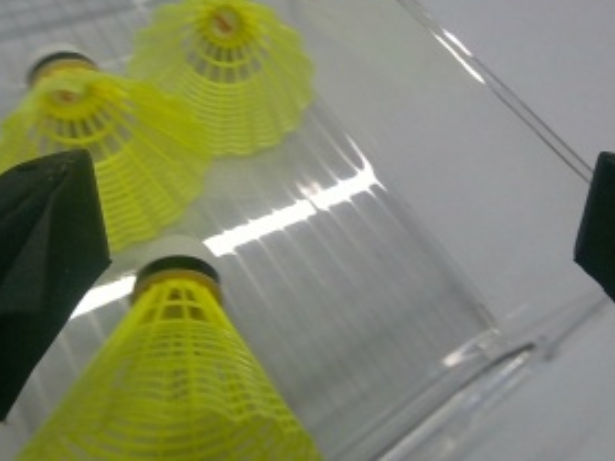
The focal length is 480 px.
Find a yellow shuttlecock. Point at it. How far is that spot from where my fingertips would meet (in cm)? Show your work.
Where the fingertips would meet: at (339, 177), depth ≈ 10.8 cm
Yellow shuttlecock: at (220, 53), depth ≈ 20.3 cm
Ahead = object depth - fingertip depth = 20.3 - 10.8 = 9.5 cm
Right of the fingertips ≈ -4.7 cm
Down from the fingertips ≈ -5.7 cm
Total distance = sqrt(ahead^2 + right^2 + down^2) = sqrt(9.5^2 + (-4.7)^2 + (-5.7)^2) = 12.0 cm
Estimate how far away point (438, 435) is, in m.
0.156
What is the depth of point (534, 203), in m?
0.215
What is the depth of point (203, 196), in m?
0.187
